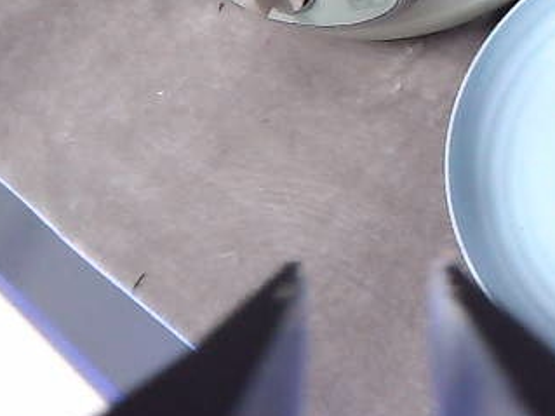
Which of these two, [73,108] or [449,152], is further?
[73,108]

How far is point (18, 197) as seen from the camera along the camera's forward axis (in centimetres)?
47.1

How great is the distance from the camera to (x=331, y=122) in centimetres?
38.1

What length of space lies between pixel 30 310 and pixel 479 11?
27.5cm

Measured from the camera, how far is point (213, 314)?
14.79 inches

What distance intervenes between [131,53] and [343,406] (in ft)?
0.802

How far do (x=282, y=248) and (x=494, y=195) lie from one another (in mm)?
104

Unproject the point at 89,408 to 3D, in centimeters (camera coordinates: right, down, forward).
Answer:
(-8.5, 9.1, 38.8)

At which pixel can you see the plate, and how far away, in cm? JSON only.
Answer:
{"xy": [533, 133], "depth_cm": 32.3}

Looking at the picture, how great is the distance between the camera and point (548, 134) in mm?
320

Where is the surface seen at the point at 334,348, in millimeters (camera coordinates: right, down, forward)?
(25, 60, 340)

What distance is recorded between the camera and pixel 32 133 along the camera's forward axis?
478 mm

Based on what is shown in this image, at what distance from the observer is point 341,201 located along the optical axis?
0.363 m

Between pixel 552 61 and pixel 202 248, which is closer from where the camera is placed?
pixel 552 61

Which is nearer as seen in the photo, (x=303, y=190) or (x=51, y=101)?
(x=303, y=190)

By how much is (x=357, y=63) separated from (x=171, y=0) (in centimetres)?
13.9

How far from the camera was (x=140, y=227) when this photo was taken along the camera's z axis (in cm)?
41.5

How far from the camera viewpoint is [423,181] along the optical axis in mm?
346
